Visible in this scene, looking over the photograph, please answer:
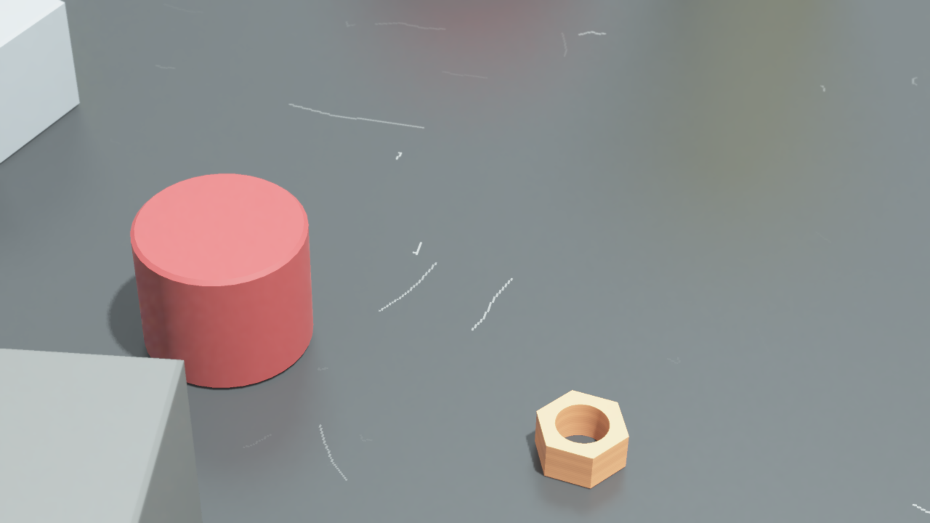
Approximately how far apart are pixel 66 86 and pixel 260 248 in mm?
103

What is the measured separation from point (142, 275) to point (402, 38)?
0.133m

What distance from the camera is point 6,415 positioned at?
268mm

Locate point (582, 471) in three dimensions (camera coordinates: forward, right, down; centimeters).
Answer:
(33.6, 2.2, 4.0)

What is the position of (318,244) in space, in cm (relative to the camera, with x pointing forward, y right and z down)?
(39.3, -3.2, -0.4)

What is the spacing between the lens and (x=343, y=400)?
35.6 centimetres

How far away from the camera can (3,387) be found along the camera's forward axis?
0.895ft

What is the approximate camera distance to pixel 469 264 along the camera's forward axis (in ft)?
1.275

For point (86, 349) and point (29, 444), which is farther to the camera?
point (86, 349)

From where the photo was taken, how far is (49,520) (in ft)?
0.829

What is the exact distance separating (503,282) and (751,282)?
54 mm

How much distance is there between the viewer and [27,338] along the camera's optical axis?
368 millimetres

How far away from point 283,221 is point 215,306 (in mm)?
23

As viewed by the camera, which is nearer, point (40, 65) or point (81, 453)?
point (81, 453)

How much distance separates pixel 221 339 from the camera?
34.8 centimetres

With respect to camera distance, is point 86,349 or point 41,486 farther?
point 86,349

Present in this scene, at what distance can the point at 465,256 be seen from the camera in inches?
15.37
